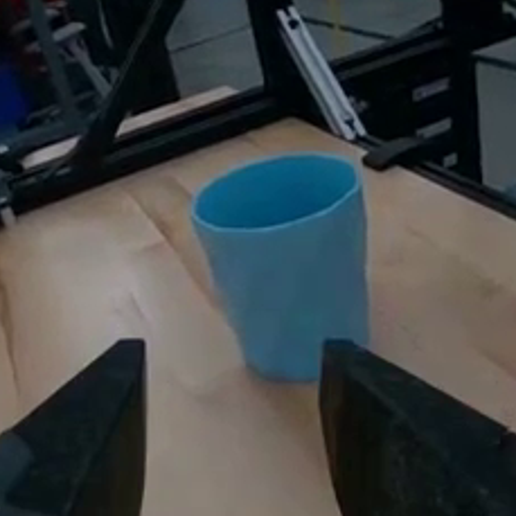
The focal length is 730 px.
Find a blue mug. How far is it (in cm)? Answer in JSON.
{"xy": [271, 235], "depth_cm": 33.8}
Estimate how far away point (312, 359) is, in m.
0.379
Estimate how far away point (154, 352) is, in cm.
44.7
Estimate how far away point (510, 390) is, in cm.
34.4
